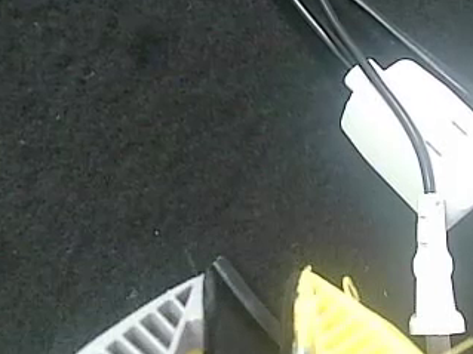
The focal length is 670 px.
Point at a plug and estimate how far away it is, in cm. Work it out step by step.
Pixel: (435, 316)
Endpoints: (437, 193), (437, 335)
Size in the image = 335 − 193 = 142 px
Actual size ≈ 3.8 cm
Depth = focal length × actual size / size in the image = 670 × 3.8 / 142 = 17.9 cm
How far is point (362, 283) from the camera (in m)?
0.19
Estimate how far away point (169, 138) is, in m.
0.20
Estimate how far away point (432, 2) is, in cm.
24.0
